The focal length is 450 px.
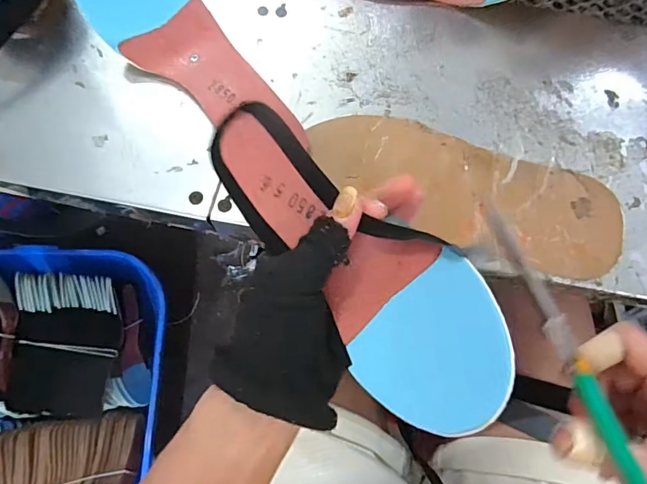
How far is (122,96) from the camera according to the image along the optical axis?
36.0cm

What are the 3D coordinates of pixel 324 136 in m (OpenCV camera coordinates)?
(0.001, -0.082, 0.341)

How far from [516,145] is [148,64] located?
292 mm

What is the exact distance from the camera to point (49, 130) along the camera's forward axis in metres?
0.361

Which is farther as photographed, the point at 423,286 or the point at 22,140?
the point at 22,140

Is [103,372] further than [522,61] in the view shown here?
Yes

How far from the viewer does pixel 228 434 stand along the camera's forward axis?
0.748ft

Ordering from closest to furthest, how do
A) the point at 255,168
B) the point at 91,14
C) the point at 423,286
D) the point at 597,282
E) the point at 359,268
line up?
the point at 423,286 < the point at 359,268 < the point at 255,168 < the point at 597,282 < the point at 91,14

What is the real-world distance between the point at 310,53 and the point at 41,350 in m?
0.754

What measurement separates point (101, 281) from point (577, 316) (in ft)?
2.482

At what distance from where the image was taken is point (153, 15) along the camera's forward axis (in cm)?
35.0

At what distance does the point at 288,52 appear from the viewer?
1.189ft

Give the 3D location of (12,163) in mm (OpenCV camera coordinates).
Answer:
(-233, -61, 354)

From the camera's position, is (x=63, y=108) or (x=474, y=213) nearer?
(x=474, y=213)

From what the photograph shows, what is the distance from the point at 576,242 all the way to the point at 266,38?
0.952ft

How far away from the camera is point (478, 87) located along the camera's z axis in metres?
0.341

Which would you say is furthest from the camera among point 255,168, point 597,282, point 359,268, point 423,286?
point 597,282

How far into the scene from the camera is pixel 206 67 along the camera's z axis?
13.69 inches

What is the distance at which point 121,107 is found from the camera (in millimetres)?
359

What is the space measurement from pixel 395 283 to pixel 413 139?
0.152m

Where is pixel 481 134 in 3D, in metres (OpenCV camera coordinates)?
(0.122, -0.084, 0.333)

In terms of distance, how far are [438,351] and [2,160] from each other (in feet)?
1.151

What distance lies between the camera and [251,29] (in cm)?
36.7
